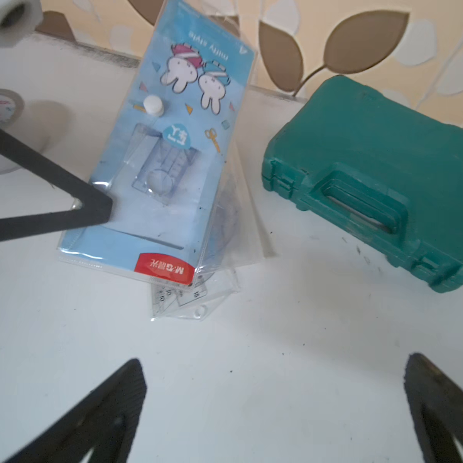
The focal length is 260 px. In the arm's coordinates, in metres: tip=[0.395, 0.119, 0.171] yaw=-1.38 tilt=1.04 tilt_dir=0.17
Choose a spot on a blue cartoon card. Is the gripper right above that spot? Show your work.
Blue cartoon card: pixel (159, 168)
Where the gripper would land: (262, 393)
Offset right in the image ≈ -0.082 m
Offset up in the image ≈ 0.128 m
Image right, in the arm's axes = (cos(yaw), sin(yaw)) = (cos(-1.38), sin(-1.38)) = (0.190, -0.982)
Image up, in the arm's axes = (-sin(yaw), cos(yaw)) = (0.982, 0.190)
Move = offset right · image right + offset up · image up = -0.082 · (0.190, -0.982) + 0.128 · (0.982, 0.190) = (0.110, 0.105) m
Goal = tip + move = (0.395, 0.119) + (0.110, 0.105) = (0.505, 0.224) m
Length of the move = √(0.110² + 0.105²) = 0.152 m
Lined up (within 0.02 m)? 0.152 ≥ 0.02, so no
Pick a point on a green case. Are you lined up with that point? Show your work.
Green case: pixel (393, 174)
Where the gripper would land: (262, 393)
Offset right in the image ≈ 0.134 m
Offset up in the image ≈ 0.187 m
Image right, in the arm's axes = (cos(yaw), sin(yaw)) = (cos(-1.38), sin(-1.38)) = (0.190, -0.982)
Image up, in the arm's axes = (-sin(yaw), cos(yaw)) = (0.982, 0.190)
Move = offset right · image right + offset up · image up = 0.134 · (0.190, -0.982) + 0.187 · (0.982, 0.190) = (0.209, -0.096) m
Goal = tip + move = (0.395, 0.119) + (0.209, -0.096) = (0.604, 0.023) m
Length of the move = √(0.209² + (-0.096)²) = 0.230 m
Lined up (within 0.02 m)? 0.230 ≥ 0.02, so no
